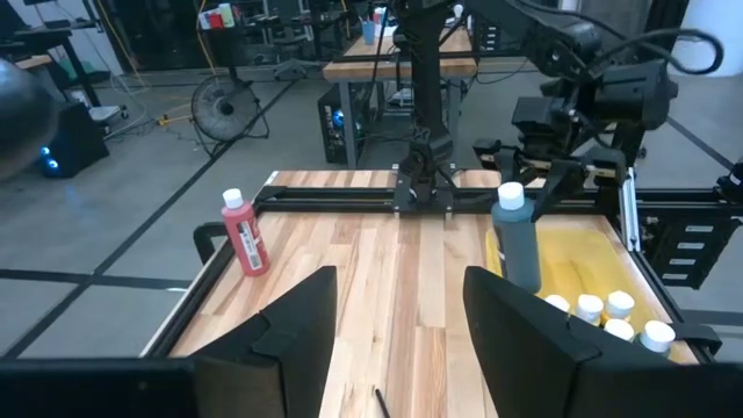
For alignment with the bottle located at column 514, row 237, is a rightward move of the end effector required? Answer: Yes.
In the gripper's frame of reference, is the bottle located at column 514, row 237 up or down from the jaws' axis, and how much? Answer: 130 millimetres down.
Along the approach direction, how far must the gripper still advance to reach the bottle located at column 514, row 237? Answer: 327 millimetres.
